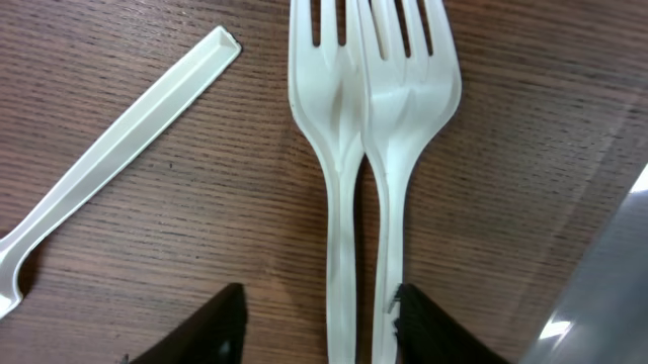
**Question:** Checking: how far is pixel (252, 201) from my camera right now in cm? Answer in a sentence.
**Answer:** Measured from the camera, pixel (252, 201) is 11.1 cm away.

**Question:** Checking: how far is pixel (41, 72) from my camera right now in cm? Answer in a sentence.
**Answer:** Measured from the camera, pixel (41, 72) is 9.5 cm away.

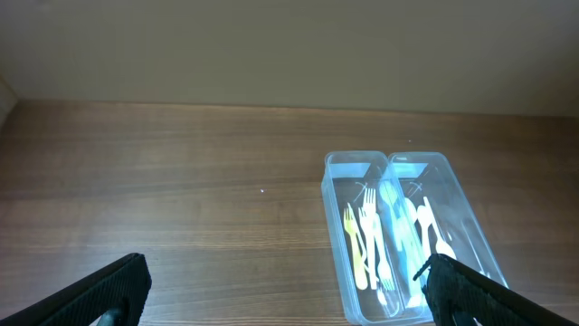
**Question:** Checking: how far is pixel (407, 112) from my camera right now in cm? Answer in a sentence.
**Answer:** Measured from the camera, pixel (407, 112) is 83.3 cm away.

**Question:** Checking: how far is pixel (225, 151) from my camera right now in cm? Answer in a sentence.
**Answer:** Measured from the camera, pixel (225, 151) is 69.1 cm away.

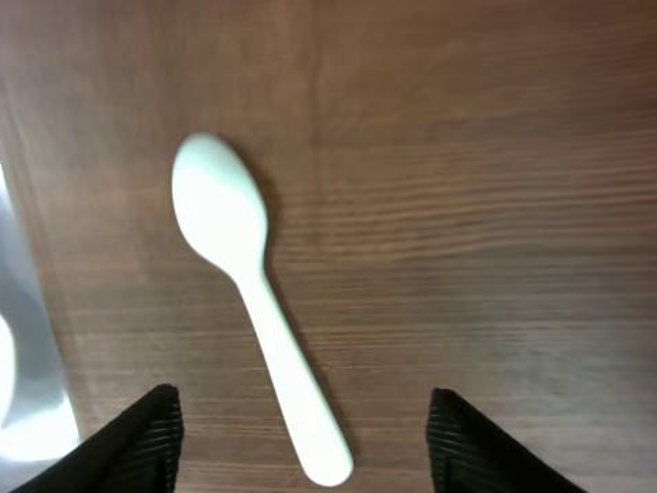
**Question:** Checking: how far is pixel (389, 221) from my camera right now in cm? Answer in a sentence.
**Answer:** Measured from the camera, pixel (389, 221) is 17.4 cm away.

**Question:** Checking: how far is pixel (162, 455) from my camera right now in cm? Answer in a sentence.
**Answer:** Measured from the camera, pixel (162, 455) is 8.2 cm away.

